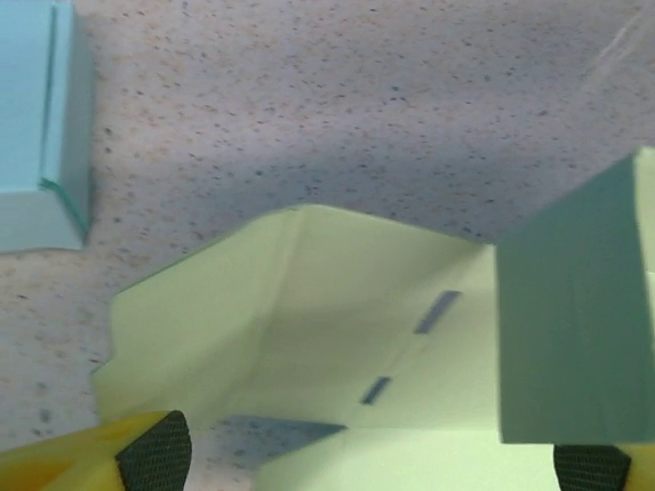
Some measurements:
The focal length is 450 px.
How far in front of the end effector tip, along its axis, is the light blue box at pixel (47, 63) in cm? -> Approx. 14.0 centimeters
In the gripper's frame of reference, is the light blue box up or down from the jaws' axis, and how much in cm? -> 6.7 centimeters up
Left or right: which way must the jaws travel to line up with the light blue box? -> Left
